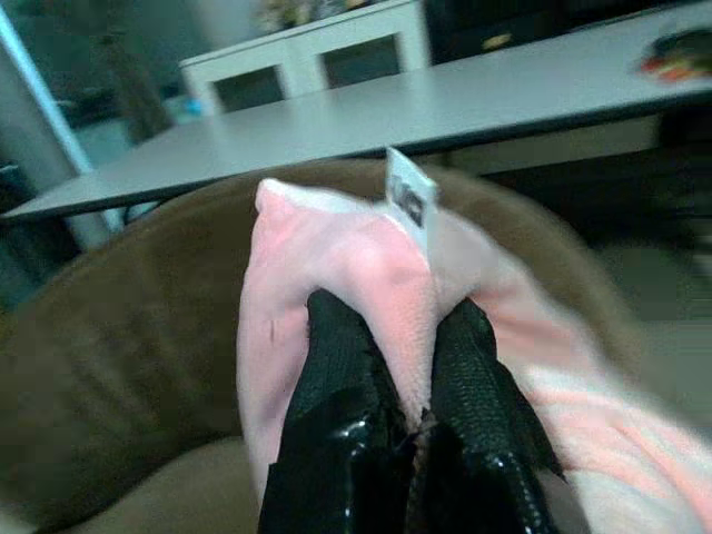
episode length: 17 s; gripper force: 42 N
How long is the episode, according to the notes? 17 seconds
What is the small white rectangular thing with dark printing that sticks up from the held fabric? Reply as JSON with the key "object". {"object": "tag"}
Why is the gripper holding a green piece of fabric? The fabric in the gripper is actually pink, not green.
I need the actual distance from the spot @ x=335, y=256 to point x=120, y=378, not the on-screen one. Answer in inches. 26.1
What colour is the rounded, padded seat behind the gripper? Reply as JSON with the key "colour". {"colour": "brown"}
